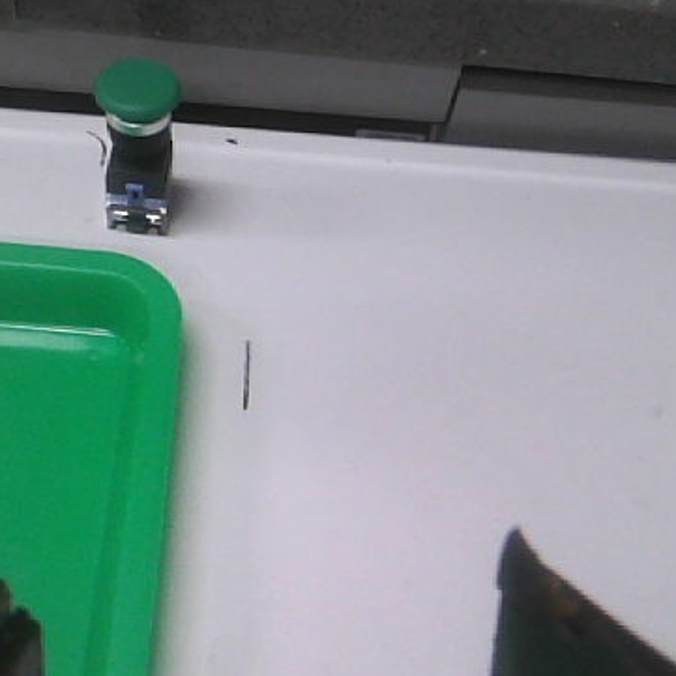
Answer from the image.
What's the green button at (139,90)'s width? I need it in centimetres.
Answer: about 4 cm
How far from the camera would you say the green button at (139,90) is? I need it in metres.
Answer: about 0.40 m
